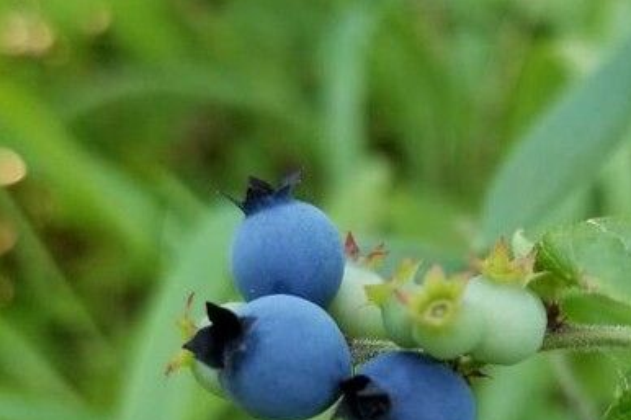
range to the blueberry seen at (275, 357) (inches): 4.4
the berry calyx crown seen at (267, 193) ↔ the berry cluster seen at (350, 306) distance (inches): 0.4
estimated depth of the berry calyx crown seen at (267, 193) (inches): 4.8
